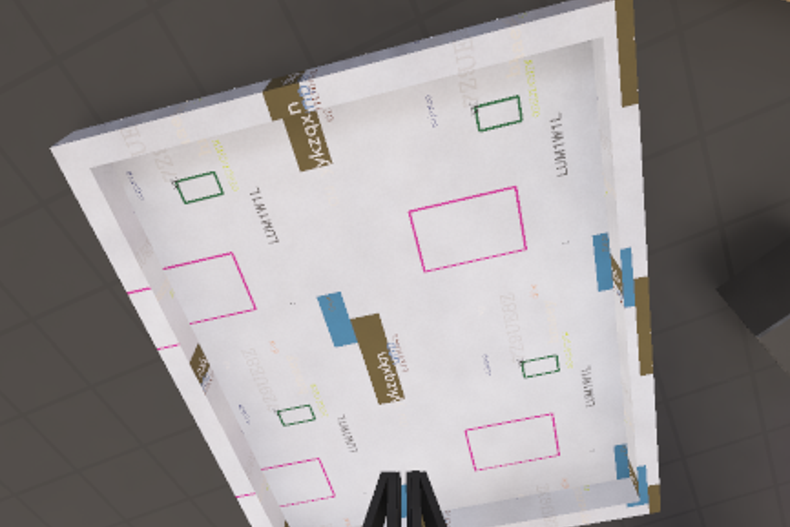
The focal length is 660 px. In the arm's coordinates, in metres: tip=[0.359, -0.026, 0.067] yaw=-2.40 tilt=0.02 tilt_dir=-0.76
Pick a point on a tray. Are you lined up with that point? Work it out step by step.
Tray: pixel (402, 279)
Spot straight below the gripper: (400, 265)
Offset right in the image ≈ 0.001 m
Offset up in the image ≈ -0.005 m
Image right, in the arm's axes = (cos(yaw), sin(yaw)) = (cos(-2.40), sin(-2.40)) = (-0.737, -0.675)
Image up, in the arm's axes = (-sin(yaw), cos(yaw)) = (0.675, -0.737)
Move = offset right · image right + offset up · image up = 0.001 · (-0.737, -0.675) + (-0.005) · (0.675, -0.737) = (-0.004, 0.003) m
Goal = tip + move = (0.359, -0.026) + (-0.004, 0.003) = (0.355, -0.023) m
Distance to move = √((-0.004)² + 0.003²) = 0.005 m
Lined up (within 0.02 m)? 0.005 < 0.02, so yes
